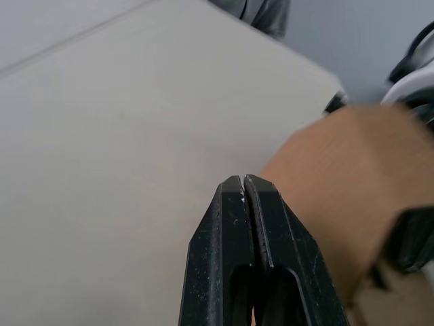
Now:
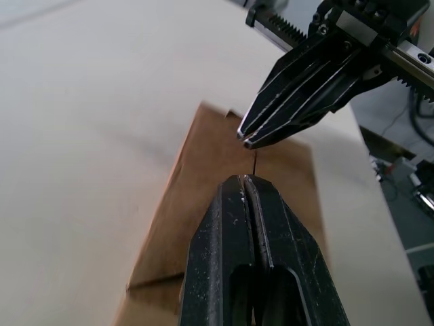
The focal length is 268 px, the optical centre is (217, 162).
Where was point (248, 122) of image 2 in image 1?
moved
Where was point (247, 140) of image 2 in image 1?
moved
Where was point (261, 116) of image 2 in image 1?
moved
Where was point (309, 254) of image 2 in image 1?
on the gripper
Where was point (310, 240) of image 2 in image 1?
on the gripper
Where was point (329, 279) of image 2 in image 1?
on the gripper
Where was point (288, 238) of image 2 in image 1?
on the gripper
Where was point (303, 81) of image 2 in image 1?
moved
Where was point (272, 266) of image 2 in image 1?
on the gripper
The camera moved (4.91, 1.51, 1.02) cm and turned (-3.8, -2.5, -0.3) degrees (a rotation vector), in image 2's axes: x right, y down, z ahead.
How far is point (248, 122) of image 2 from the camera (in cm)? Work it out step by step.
Same point in image 1: it moved, so can't triangulate
Depth by eye ≈ 10.8 cm
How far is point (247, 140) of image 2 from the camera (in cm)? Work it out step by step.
Same point in image 1: it moved, so can't triangulate
Depth by eye ≈ 10.7 cm
